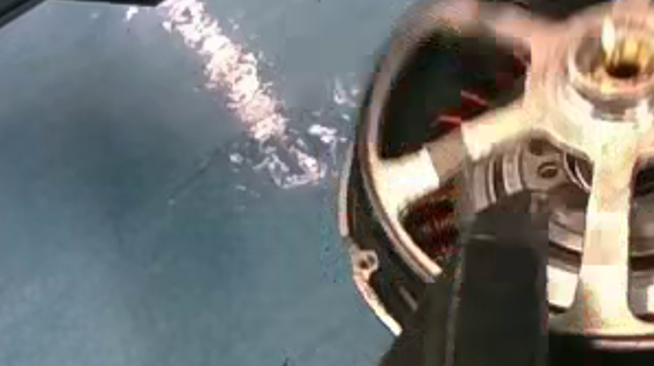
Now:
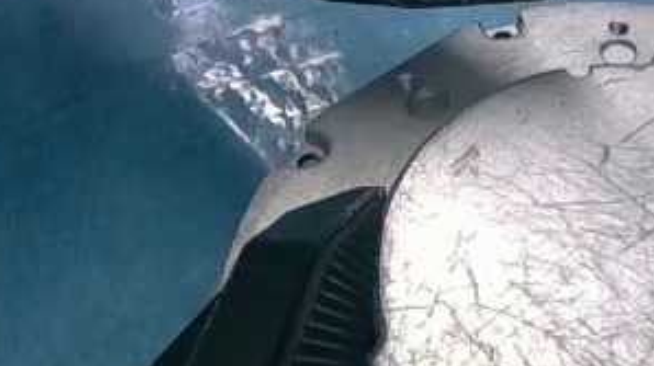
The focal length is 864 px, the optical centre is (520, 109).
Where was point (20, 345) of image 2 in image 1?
[238, 323]
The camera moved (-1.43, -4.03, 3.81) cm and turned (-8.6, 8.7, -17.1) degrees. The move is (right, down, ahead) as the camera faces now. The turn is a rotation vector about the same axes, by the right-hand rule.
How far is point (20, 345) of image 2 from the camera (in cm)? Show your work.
Match in image 1: (238, 323)
Lens distortion: too large to triangulate
Depth by eye ≈ 12.9 cm
